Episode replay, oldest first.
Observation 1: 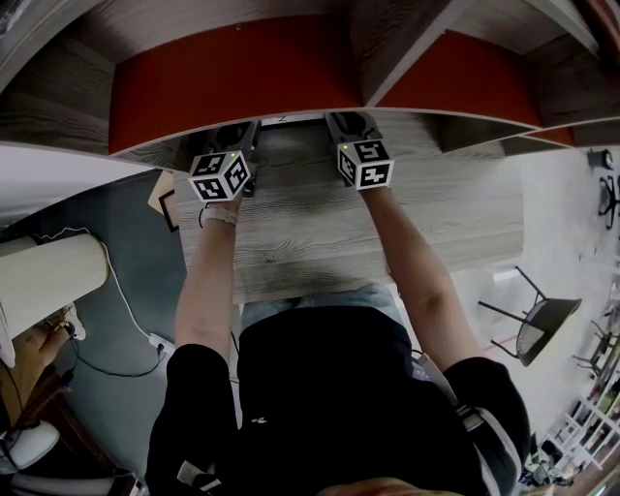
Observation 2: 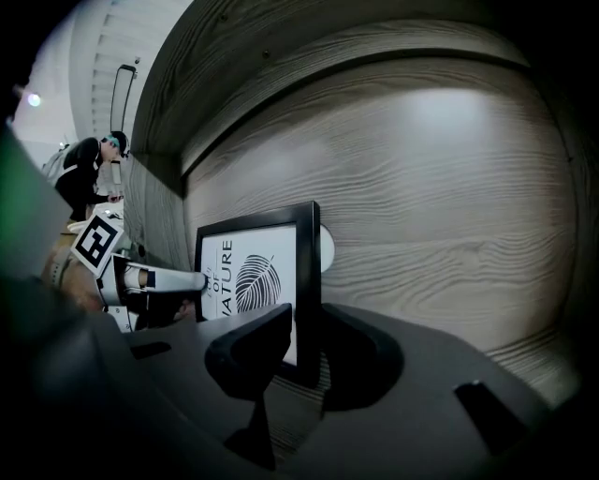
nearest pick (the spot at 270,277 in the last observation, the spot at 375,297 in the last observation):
the spot at 375,297 in the last observation
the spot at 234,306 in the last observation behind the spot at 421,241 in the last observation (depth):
0.06 m
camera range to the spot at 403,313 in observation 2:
0.09 m
